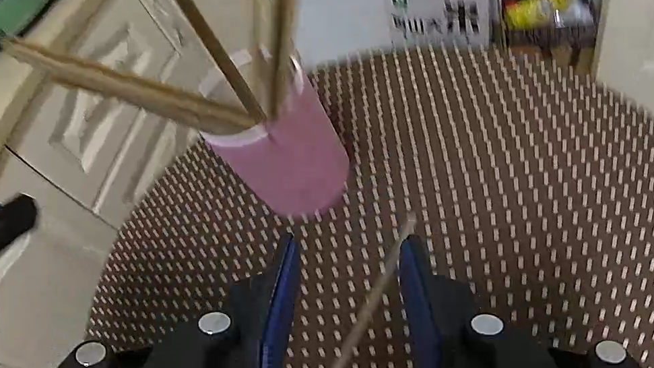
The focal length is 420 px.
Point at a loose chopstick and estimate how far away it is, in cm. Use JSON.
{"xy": [341, 360], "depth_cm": 24.6}
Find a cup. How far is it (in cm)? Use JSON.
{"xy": [291, 158], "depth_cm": 26.6}
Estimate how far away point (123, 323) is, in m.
0.307
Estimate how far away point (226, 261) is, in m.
0.317
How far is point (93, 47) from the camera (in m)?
0.633
